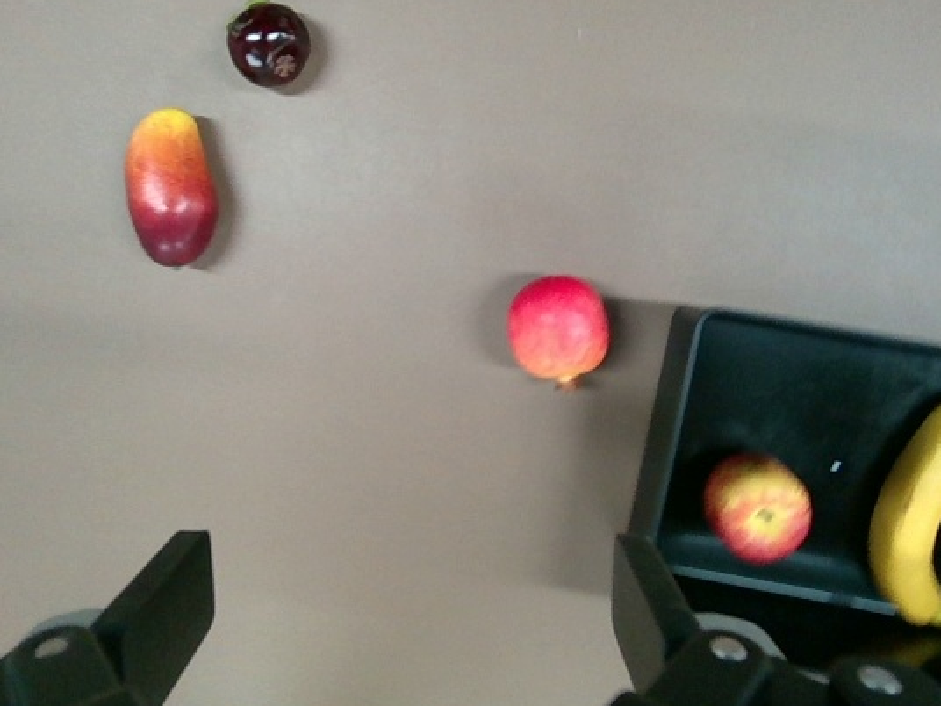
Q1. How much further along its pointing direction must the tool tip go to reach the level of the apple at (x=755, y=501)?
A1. 317 mm

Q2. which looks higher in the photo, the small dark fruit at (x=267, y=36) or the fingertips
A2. The small dark fruit at (x=267, y=36)

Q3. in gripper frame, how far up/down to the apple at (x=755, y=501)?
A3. Down by 103 mm

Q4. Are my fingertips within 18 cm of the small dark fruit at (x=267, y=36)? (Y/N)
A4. N

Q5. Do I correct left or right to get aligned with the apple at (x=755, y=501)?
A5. Right

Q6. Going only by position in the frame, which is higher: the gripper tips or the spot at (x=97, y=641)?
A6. The gripper tips

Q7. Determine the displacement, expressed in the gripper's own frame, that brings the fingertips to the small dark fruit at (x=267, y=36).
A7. Left by 126 mm, up by 232 mm and forward by 349 mm

